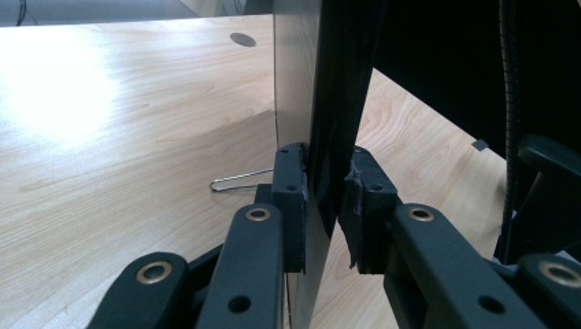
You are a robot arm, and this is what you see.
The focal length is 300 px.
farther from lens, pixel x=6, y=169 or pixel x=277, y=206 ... pixel x=6, y=169
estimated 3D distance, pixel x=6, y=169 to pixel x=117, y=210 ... 9.4 cm
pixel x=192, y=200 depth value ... 28.1 cm
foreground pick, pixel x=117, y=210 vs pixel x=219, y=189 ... pixel x=117, y=210
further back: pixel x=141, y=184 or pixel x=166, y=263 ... pixel x=141, y=184
